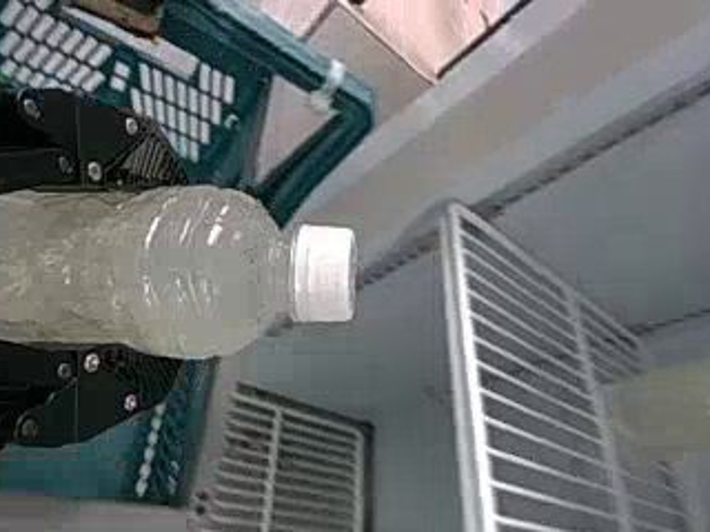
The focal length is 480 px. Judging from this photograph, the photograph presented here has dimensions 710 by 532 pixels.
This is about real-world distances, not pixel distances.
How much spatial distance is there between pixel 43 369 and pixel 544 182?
0.324 m

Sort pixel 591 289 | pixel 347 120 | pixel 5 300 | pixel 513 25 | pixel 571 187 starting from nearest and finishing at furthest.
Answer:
pixel 5 300 < pixel 347 120 < pixel 513 25 < pixel 571 187 < pixel 591 289

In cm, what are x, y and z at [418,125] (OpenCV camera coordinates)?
(4.2, -9.5, 32.4)

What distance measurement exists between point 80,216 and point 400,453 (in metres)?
0.687

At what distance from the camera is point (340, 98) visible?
17.7cm

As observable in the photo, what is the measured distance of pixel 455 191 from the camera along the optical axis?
0.356m

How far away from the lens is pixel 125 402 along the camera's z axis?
0.146 metres

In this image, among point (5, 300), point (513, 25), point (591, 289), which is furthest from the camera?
point (591, 289)

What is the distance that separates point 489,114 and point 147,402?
10.10 inches

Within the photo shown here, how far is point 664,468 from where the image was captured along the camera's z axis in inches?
18.53

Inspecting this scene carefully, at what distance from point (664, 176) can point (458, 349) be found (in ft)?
0.650

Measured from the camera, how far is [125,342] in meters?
0.143

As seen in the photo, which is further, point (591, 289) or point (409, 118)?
point (591, 289)

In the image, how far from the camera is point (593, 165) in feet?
1.086

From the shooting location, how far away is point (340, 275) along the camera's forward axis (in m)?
0.141

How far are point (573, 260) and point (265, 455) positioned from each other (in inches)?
19.64

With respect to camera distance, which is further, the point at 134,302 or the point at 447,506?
the point at 447,506

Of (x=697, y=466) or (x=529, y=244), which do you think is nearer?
(x=529, y=244)

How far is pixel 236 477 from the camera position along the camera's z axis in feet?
2.129

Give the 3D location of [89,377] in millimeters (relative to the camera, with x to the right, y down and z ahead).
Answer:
(-74, 31, 132)

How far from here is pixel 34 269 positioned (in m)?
0.137

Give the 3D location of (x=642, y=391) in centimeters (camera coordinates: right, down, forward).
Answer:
(21.4, 9.4, 36.3)

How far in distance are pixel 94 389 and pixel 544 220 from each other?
1.111 feet
